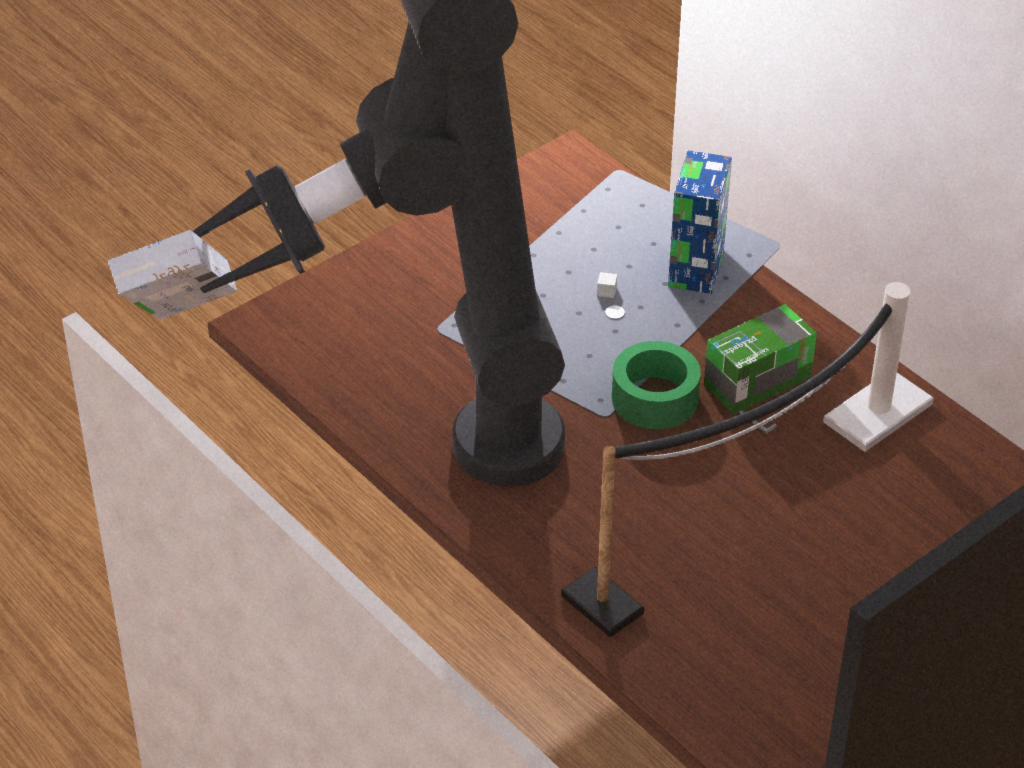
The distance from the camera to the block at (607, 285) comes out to 3.02 metres.
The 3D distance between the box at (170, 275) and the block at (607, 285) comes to 0.77 metres.
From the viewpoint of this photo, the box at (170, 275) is 2.42 metres away.
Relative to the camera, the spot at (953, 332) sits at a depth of 3.18 metres.
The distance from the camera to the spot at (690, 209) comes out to 2.95 metres.
